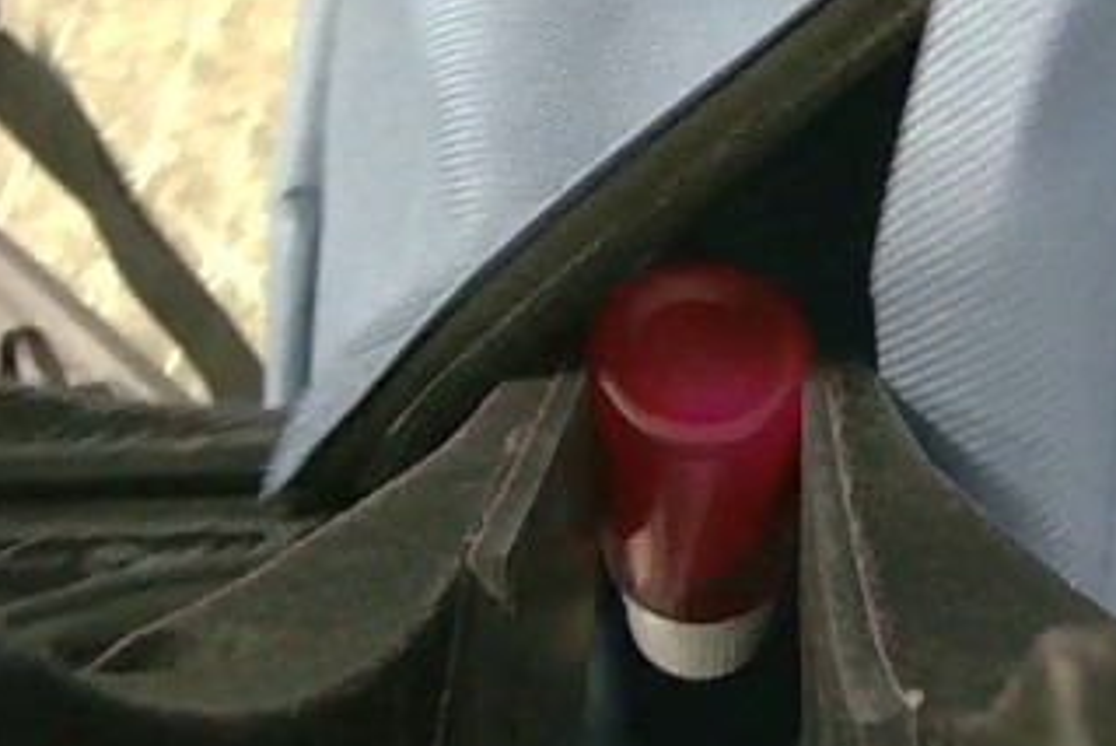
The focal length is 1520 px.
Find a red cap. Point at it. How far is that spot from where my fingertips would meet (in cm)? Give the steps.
Where the fingertips would meet: at (703, 370), depth: about 14.9 cm
Red cap: at (697, 334), depth: about 12.9 cm
Forward = object depth - fingertip depth = 12.9 - 14.9 = -2.0 cm
Right of the fingertips: about 0.0 cm
Down from the fingertips: about -0.5 cm
Distance = sqrt(forward^2 + right^2 + down^2) = sqrt((-2.0)^2 + 0.0^2 + (-0.5)^2) = 2.1 cm
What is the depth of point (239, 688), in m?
0.067
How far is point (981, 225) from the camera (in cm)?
11.7
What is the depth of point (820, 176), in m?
0.134
